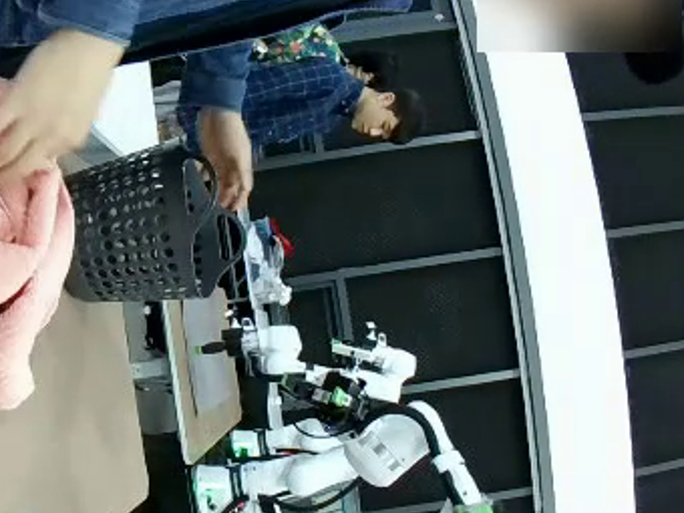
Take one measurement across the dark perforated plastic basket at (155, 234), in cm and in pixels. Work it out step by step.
Real span ≈ 21.1 cm
Edges: (155, 147), (155, 298)
Apparent span = 298 − 147 = 151 px
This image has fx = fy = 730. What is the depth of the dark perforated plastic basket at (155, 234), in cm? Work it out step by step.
Depth = focal length × real span / apparent span = 730 × 21.1 / 151 = 102.0 cm
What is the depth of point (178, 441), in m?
2.160
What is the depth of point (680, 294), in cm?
402.5
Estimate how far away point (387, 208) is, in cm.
470.7
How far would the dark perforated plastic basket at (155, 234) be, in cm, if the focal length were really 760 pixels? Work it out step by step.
Depth = focal length × real span / apparent span = 760 × 21.1 / 151 = 106.2 cm
